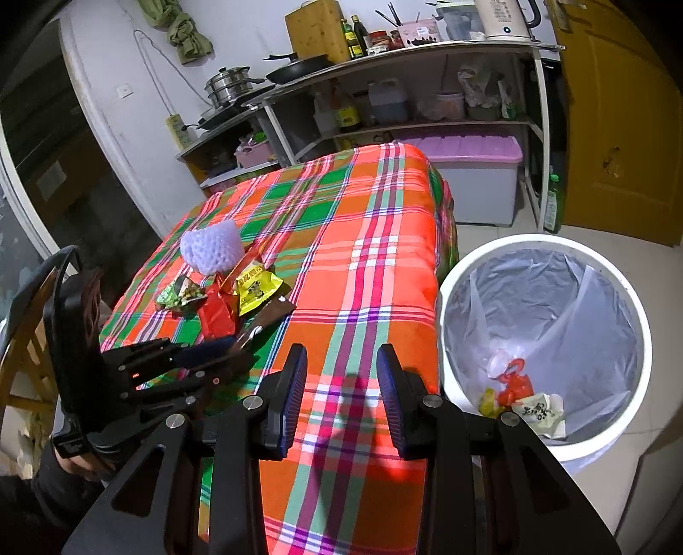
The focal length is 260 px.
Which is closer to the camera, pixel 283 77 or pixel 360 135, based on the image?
pixel 283 77

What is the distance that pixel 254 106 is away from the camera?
2.816 feet

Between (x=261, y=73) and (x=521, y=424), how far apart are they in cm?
172.3

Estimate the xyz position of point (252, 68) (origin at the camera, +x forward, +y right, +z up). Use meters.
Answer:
(1.081, -0.517, 1.287)

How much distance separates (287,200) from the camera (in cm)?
41.0

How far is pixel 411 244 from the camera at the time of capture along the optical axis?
23.3 centimetres

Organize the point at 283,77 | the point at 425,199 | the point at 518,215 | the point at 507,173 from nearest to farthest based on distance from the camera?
the point at 425,199 < the point at 507,173 < the point at 283,77 < the point at 518,215

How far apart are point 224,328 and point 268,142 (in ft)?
3.325

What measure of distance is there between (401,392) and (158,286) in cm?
44.4

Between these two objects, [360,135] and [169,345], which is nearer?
[169,345]

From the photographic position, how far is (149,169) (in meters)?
1.077

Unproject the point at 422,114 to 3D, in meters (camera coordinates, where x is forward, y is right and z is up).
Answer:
(0.907, 0.352, 0.738)

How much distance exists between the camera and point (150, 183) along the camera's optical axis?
1114mm

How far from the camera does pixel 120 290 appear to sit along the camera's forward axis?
1.738 metres

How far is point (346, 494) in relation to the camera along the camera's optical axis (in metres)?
0.113

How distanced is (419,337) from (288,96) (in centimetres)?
124.6

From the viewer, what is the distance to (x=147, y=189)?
1117mm

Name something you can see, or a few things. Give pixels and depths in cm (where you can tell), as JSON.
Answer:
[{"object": "yellow door", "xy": [618, 119]}, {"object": "white bin", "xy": [542, 341], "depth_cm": 28.9}, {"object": "metal shelf rack", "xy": [427, 54]}, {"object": "lidded plastic box", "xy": [474, 179], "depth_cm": 80.4}]
